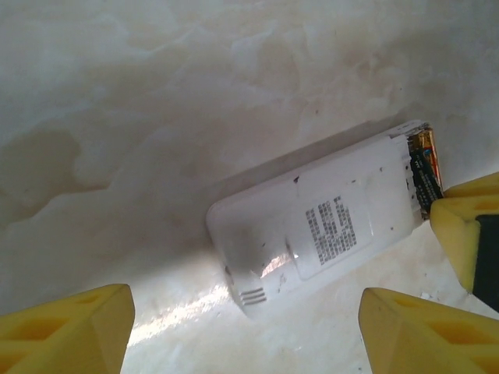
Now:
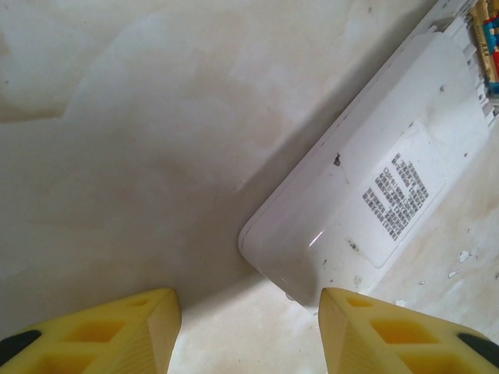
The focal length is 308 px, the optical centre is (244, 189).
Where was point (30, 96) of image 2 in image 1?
[90, 177]
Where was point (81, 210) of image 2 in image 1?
[113, 248]
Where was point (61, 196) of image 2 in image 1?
[102, 239]
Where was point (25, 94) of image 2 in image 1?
[87, 176]
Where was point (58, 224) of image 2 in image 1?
[98, 257]
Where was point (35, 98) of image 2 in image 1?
[93, 178]
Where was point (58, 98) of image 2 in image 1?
[106, 178]
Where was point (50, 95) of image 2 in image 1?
[101, 176]
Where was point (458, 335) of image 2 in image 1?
on the gripper
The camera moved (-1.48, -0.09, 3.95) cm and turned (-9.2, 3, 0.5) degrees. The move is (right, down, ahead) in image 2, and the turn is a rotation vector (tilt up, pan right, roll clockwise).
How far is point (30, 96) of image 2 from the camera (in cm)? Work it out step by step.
Same point in image 1: (90, 177)
Lens distortion: small
With the camera's turn undone = (90, 177) rotated by (9.2, -3, -0.5) degrees = (66, 127)
Disparity in x = 66 − 30 = 36 px
Pixels from centre = 66 − 244 = -178 px
Depth = (focal length × move right − pixels from centre × move ahead) ÷ disparity = (308 × (-1.48) − (-178) × 3.95) ÷ 36 = (-455.84 − (-703.1)) ÷ 36 = 247.26 ÷ 36 = 6.9 cm
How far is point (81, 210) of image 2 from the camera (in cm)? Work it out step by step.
Same point in image 1: (113, 248)
Lens distortion: small
With the camera's turn undone = (113, 248) rotated by (9.2, -3, -0.5) degrees = (96, 200)
Disparity in x = 96 − 81 = 15 px
Pixels from centre = 96 − 244 = -148 px
Depth = (focal length × move right − pixels from centre × move ahead) ÷ disparity = (308 × (-1.48) − (-148) × 3.95) ÷ 15 = (-455.84 − (-584.6)) ÷ 15 = 128.76 ÷ 15 = 8.6 cm
